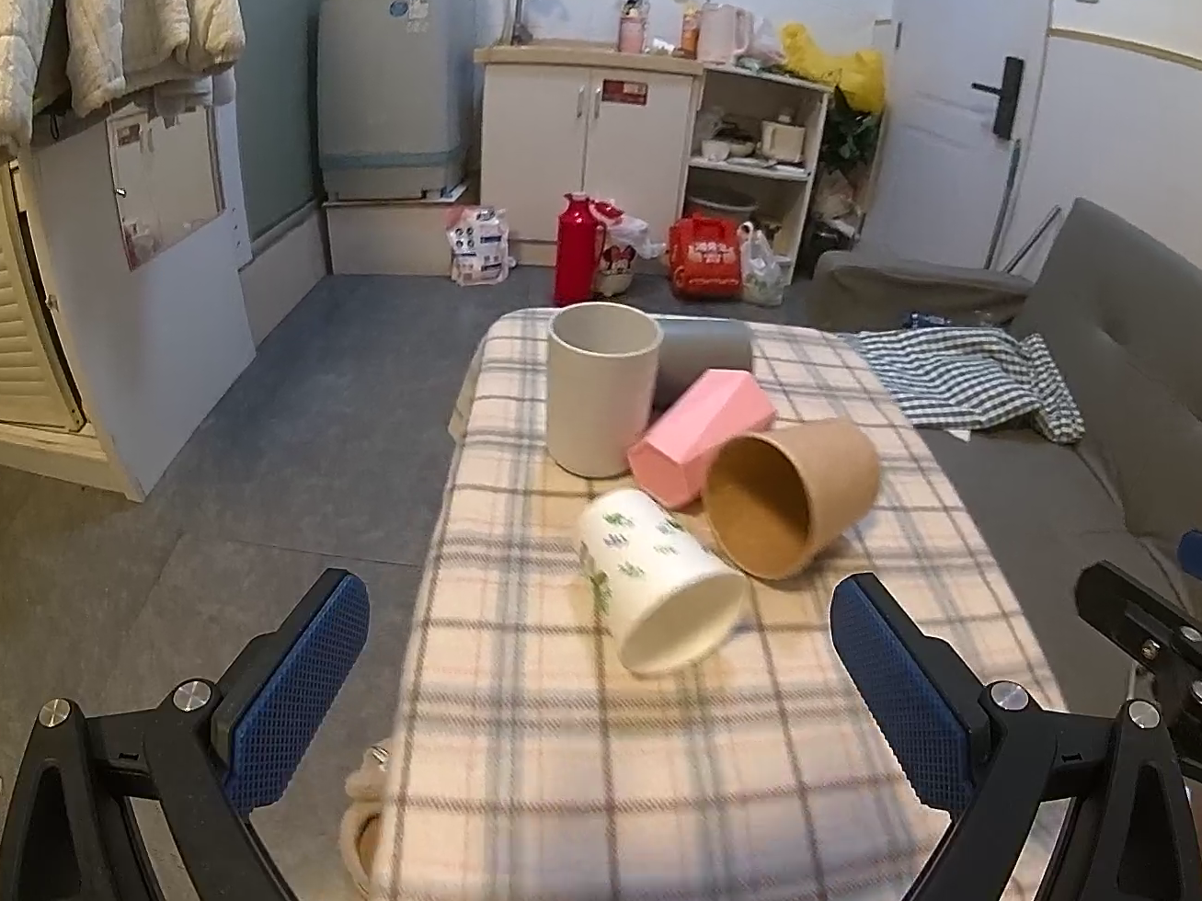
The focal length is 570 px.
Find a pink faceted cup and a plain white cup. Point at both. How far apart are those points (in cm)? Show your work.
Pink faceted cup: at (698, 435), depth ≈ 35.0 cm
Plain white cup: at (601, 398), depth ≈ 34.2 cm
Gap in the image plane ≈ 6.4 cm
Depth gap = 35.0 − 34.2 = 0.8 cm
Straight-line distance = √(gap in the image plane² + depth gap²) = √(6.4² + 0.8²) = 6.4 cm
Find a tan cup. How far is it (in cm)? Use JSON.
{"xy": [790, 510], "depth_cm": 36.3}
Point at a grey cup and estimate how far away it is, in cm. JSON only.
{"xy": [707, 357], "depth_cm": 42.2}
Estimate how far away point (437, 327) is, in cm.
157.4
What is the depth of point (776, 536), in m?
0.346
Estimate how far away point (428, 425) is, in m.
1.213
